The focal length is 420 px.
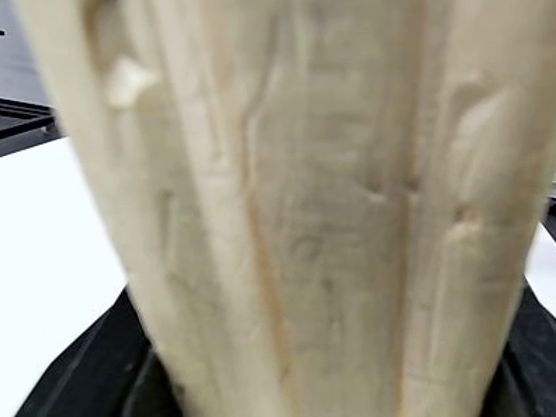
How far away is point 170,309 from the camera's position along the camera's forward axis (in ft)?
0.190

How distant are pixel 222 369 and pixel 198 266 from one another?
0.64 inches

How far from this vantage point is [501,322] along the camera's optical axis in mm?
51

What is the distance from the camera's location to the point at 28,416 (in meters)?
0.059

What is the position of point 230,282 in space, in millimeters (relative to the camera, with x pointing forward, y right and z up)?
(54, -6, -9)

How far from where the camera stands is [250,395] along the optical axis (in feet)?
0.200

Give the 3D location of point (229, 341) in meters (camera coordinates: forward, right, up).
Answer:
(0.058, -0.006, -0.018)

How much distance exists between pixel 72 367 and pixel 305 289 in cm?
3.4

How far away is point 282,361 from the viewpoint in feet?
0.188

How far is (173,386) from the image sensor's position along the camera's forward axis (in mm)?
64

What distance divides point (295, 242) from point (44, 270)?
347 millimetres

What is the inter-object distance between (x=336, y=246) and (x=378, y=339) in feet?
0.046

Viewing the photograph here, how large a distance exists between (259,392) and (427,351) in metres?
0.024

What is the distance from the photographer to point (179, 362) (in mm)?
61

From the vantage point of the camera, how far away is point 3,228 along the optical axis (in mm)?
389

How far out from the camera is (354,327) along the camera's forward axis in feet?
0.175

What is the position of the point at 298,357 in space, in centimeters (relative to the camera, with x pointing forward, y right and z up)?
(5.7, 0.3, -2.0)
